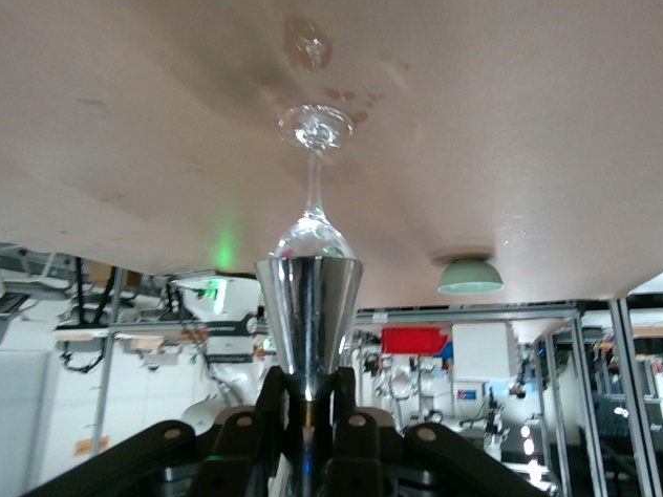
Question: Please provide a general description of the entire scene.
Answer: The view appears upside down, with a pale tabletop filling the upper part of the image and a black gripper holding a shiny metal jigger at the bottom. A clear wine glass and a pale green bowl rest on the table. Metal framing, a red container and assorted equipment are visible in the background.

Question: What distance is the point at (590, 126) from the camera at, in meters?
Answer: It's roughly 0.367 m from the lens.

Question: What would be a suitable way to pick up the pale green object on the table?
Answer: Gently, by its rim.

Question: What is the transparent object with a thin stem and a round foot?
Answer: It is a wine glass.

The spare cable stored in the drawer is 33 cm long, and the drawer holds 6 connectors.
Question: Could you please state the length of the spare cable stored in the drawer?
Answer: 33 cm

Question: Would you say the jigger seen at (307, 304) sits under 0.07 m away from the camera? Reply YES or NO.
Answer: NO

